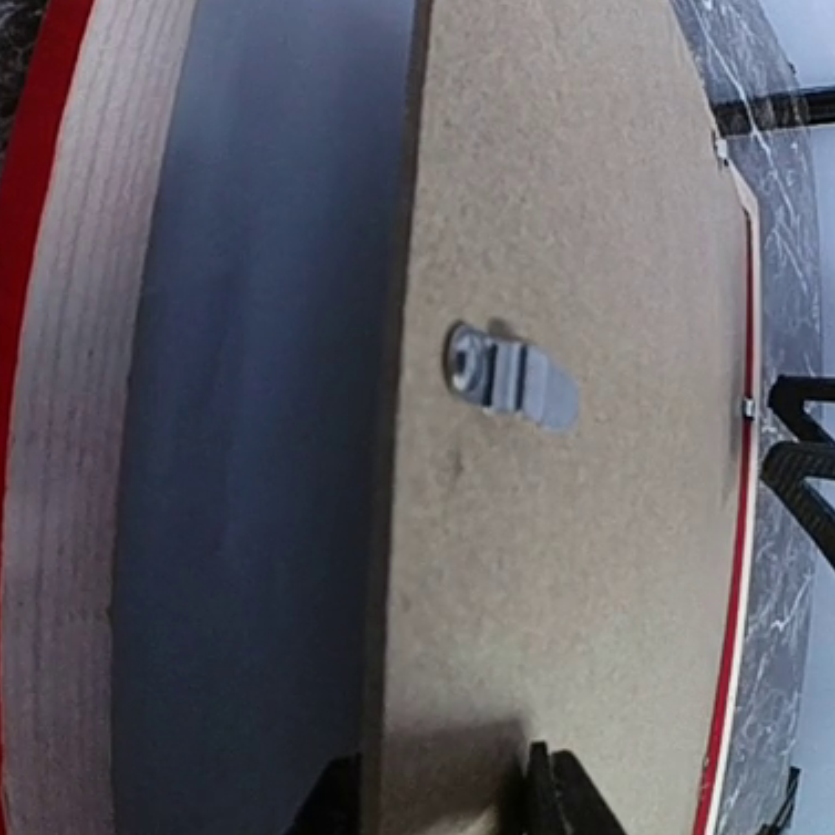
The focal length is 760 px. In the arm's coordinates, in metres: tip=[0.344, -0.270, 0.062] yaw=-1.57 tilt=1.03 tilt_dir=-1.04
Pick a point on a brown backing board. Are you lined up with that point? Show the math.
Brown backing board: pixel (550, 596)
Going straight down, the gripper lands at: (243, 712)
Gap right in the image ≈ 0.009 m
Gap up in the image ≈ 0.027 m
Image right, in the arm's axes = (cos(yaw), sin(yaw)) = (cos(-1.57), sin(-1.57)) = (0.001, -1.000)
Image up, in the arm's axes = (-sin(yaw), cos(yaw)) = (1.000, 0.001)
Move = gap right × image right + gap up × image up = 0.009 × (0.001, -1.000) + 0.027 × (1.000, 0.001) = (0.027, -0.009) m
New position = tip + move = (0.344, -0.270) + (0.027, -0.009) = (0.371, -0.279) m
Distance to move = √(0.027² + (-0.009)²) = 0.028 m
Lined up (within 0.02 m)? 0.028 ≥ 0.02, so no
